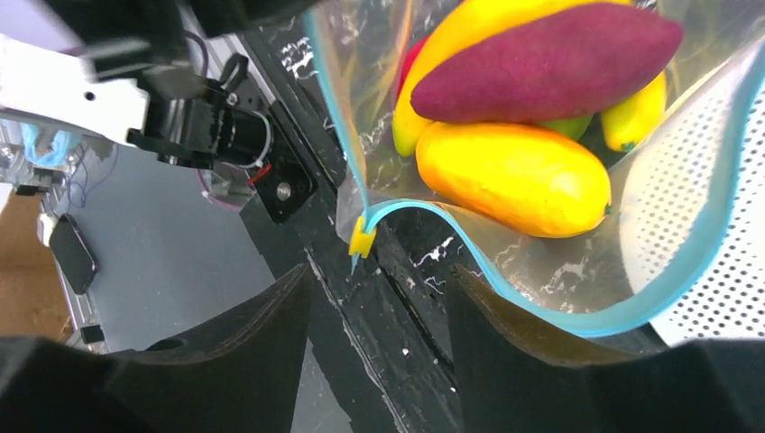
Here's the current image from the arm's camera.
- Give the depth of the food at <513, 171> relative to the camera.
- It's roughly 187 millimetres from the lens.
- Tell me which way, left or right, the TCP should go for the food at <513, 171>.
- Right, that's it.
